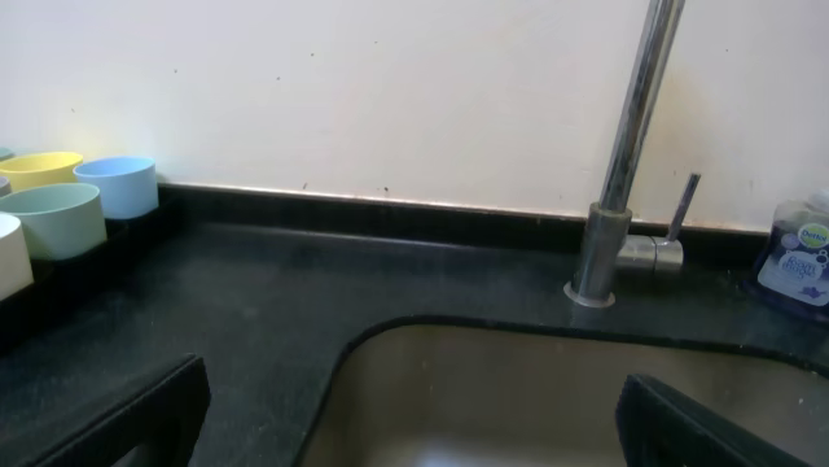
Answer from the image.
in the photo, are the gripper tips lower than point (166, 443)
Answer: No.
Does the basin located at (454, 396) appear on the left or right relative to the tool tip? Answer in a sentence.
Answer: For alignment with the basin located at (454, 396), the direction of travel is right.
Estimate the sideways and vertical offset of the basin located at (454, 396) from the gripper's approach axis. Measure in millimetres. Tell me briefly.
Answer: Move 30 mm right and 198 mm down.
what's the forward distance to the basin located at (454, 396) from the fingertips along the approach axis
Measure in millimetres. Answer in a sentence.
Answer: To be level with the basin located at (454, 396), the gripper must still advance 171 mm.
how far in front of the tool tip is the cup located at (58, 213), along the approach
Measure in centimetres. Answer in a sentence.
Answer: The fingertips would come level with the cup located at (58, 213) after a forward move of 24.8 cm.
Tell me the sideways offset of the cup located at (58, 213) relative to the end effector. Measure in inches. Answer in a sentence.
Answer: The arm's lateral step to align the jaws with the cup located at (58, 213) is 12.0 in left.
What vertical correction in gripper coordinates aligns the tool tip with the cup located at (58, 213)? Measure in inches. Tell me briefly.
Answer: Shift 2.9 in down.
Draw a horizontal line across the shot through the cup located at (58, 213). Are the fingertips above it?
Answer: No.
